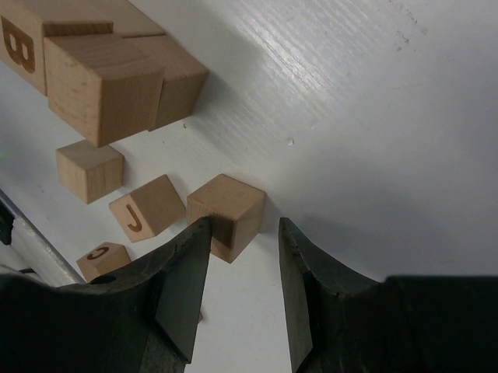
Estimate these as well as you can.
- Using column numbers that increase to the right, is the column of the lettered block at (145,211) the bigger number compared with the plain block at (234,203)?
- no
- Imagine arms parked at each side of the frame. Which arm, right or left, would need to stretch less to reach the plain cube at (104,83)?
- left
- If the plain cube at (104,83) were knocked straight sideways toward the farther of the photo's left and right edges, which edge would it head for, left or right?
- right
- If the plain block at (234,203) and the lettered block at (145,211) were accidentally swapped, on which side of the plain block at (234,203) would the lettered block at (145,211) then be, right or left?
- right
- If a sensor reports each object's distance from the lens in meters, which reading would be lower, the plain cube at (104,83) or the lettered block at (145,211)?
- the plain cube
